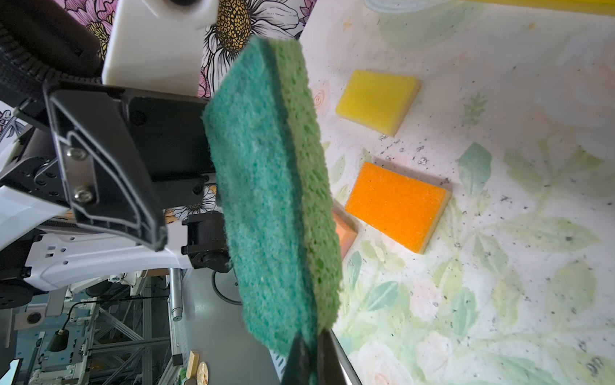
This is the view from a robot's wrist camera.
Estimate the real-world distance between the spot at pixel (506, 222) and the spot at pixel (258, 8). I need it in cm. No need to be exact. approximately 60 cm
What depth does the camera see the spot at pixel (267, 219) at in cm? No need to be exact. approximately 10 cm
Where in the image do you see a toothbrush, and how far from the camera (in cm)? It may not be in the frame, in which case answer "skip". skip
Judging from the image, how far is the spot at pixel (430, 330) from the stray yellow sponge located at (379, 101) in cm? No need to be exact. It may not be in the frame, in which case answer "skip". approximately 27 cm
